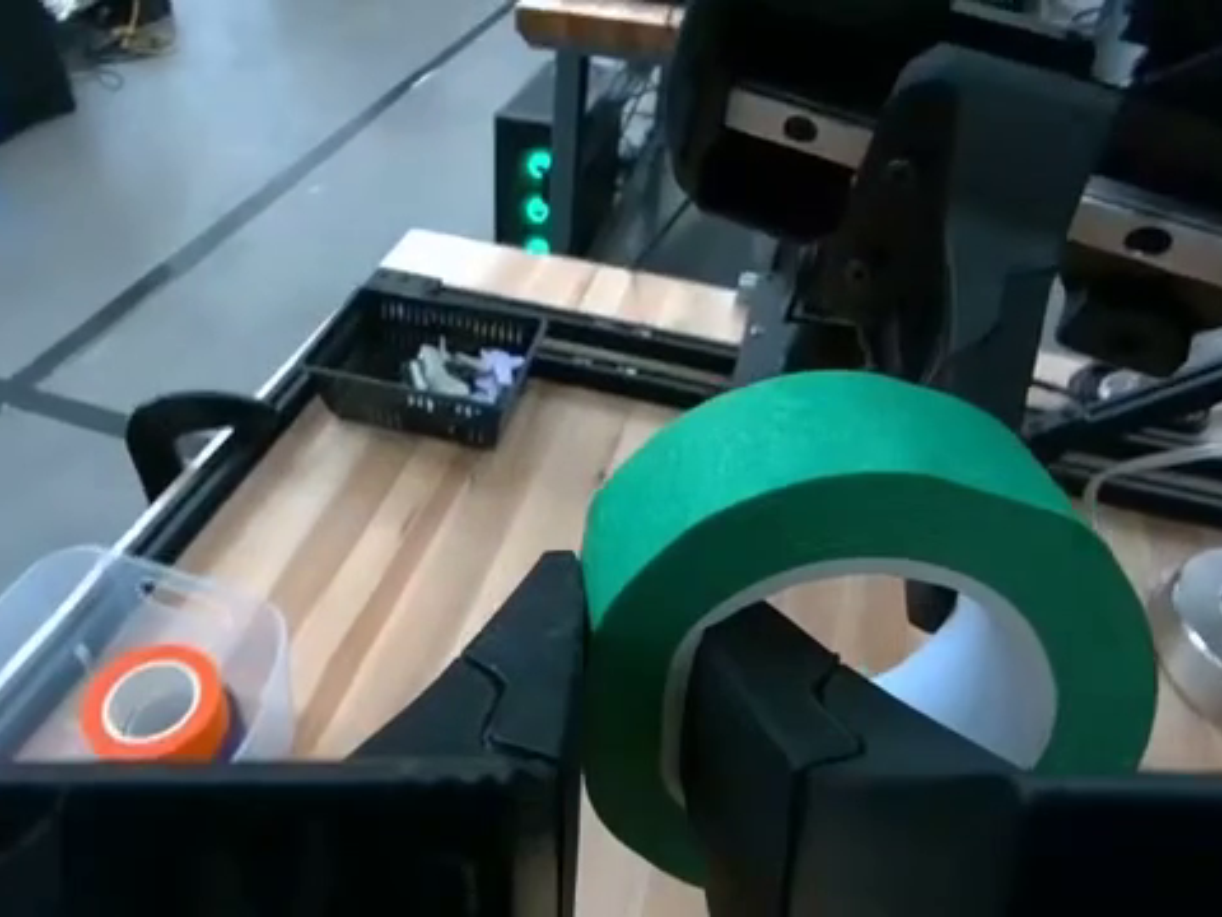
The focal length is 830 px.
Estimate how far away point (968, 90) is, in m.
0.119
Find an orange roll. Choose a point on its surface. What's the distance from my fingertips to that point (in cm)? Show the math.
Where the fingertips would meet: at (624, 610), depth: about 11.0 cm
Orange roll: at (154, 711), depth: about 38.6 cm
Forward = object depth - fingertip depth = 38.6 - 11.0 = 27.6 cm
Right of the fingertips: about -19.6 cm
Down from the fingertips: about 9.7 cm
Straight-line distance = sqrt(forward^2 + right^2 + down^2) = sqrt(27.6^2 + (-19.6)^2 + 9.7^2) = 35.2 cm
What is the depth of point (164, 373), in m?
2.021
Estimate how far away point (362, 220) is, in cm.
265.1
